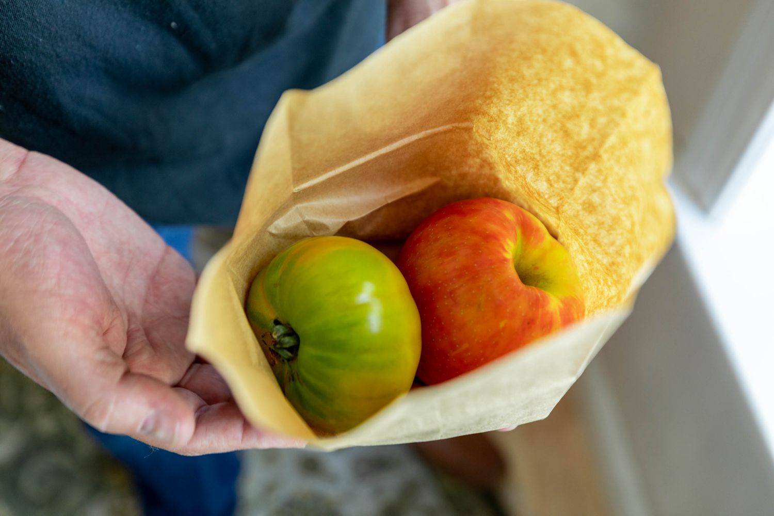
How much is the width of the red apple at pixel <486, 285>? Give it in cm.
About 6.5 cm
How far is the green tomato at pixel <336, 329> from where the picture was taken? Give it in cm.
About 31.9 cm
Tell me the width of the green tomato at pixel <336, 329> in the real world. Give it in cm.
About 7.2 cm
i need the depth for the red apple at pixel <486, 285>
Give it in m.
About 0.340 m
